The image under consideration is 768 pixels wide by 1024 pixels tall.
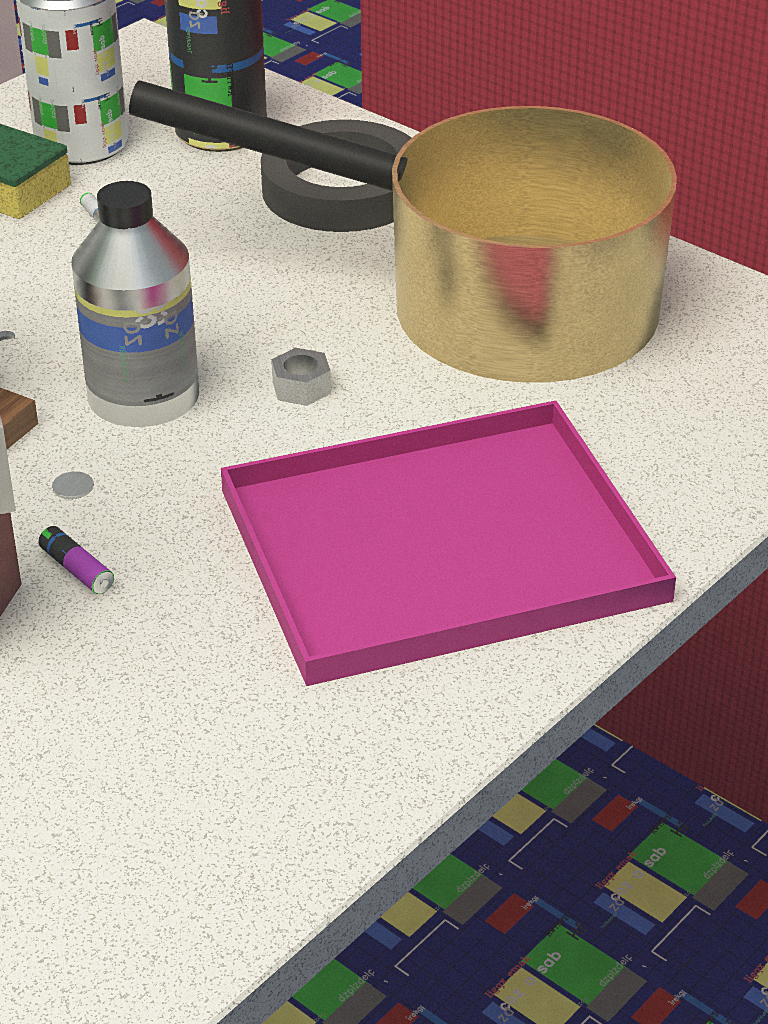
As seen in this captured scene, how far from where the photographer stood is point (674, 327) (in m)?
1.254

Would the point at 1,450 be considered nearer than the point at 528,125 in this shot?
Yes

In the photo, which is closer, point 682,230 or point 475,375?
point 475,375

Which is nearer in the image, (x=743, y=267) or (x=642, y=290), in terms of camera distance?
(x=642, y=290)

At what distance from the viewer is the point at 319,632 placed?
3.392 feet

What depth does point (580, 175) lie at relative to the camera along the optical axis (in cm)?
129.6

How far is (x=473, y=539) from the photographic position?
3.579ft

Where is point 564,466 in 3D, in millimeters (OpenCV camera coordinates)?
(101, -26, 1140)

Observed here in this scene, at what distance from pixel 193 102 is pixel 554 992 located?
37.17 inches

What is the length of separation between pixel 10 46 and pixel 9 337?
581 millimetres

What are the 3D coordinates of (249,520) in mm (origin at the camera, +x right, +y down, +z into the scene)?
(-73, 5, 1104)

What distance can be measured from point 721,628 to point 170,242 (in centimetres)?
91.4

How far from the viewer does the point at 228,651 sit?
102.8cm

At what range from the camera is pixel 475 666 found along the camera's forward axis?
3.340 ft

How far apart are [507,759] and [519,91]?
906 mm

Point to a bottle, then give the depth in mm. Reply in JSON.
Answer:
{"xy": [135, 312], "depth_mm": 1127}

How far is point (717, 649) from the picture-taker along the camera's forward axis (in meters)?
1.912

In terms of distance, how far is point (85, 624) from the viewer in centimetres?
104.4

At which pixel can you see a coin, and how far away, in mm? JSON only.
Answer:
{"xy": [72, 485], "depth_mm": 1131}
